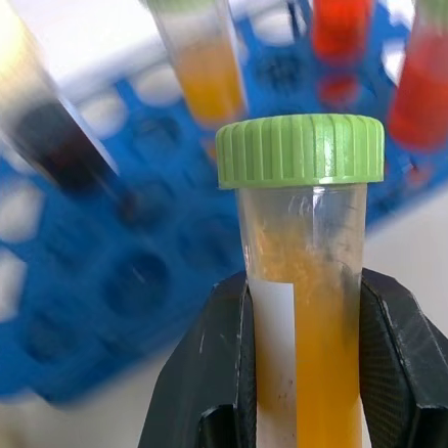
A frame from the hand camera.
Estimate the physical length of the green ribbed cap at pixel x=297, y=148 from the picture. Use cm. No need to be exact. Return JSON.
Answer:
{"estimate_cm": 3}
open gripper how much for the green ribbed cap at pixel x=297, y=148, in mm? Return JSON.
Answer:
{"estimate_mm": 12}
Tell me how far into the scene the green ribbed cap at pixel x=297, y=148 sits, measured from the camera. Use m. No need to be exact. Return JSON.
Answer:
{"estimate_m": 0.07}
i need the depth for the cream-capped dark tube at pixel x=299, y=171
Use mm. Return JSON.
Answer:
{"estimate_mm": 73}
